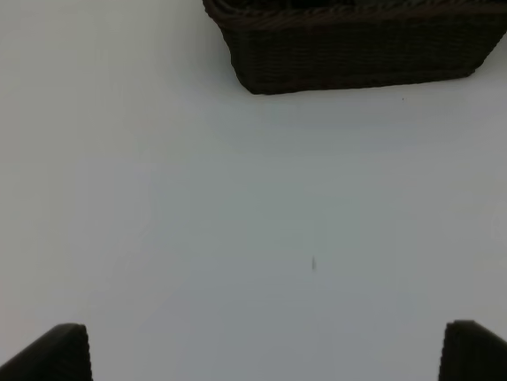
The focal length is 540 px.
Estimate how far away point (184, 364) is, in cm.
37.7
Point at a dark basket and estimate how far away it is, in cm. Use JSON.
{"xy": [288, 46], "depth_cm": 46.2}
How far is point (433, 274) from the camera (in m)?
0.417
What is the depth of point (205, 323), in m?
0.394
